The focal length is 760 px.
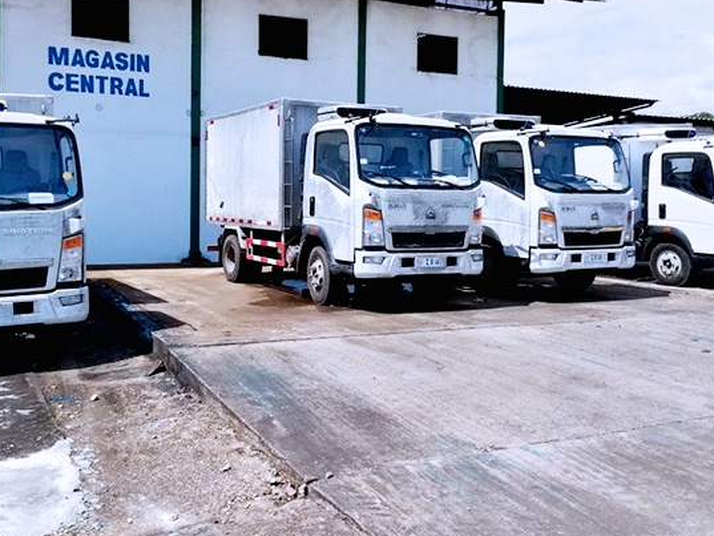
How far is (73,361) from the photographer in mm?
7275

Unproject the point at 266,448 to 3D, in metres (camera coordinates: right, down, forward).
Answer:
(-0.56, 1.12, 4.70)

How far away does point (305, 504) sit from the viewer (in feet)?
13.2

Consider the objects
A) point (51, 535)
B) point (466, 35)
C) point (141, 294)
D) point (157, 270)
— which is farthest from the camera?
point (466, 35)

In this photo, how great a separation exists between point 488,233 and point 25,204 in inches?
265

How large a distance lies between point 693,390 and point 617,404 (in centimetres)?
89

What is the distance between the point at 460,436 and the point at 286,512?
1470mm

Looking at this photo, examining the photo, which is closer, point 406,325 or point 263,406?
point 263,406

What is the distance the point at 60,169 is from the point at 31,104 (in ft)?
4.95

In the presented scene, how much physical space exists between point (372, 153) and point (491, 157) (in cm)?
270

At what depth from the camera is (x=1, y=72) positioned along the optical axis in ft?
44.6

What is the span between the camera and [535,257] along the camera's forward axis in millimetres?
10446

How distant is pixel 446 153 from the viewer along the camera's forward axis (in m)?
9.85

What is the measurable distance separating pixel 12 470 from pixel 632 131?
1202 centimetres

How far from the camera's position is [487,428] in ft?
16.9

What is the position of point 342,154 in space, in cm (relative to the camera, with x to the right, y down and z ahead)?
(-19, -142, 943)

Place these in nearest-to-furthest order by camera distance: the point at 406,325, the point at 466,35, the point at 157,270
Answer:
1. the point at 406,325
2. the point at 157,270
3. the point at 466,35

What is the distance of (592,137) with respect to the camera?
11125mm

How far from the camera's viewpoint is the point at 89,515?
3.92 meters

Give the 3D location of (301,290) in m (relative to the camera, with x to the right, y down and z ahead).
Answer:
(-0.84, 0.33, 11.28)

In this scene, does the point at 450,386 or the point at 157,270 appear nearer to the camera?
the point at 450,386

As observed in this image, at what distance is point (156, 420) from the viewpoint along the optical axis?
5467 millimetres

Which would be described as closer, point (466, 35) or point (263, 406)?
point (263, 406)
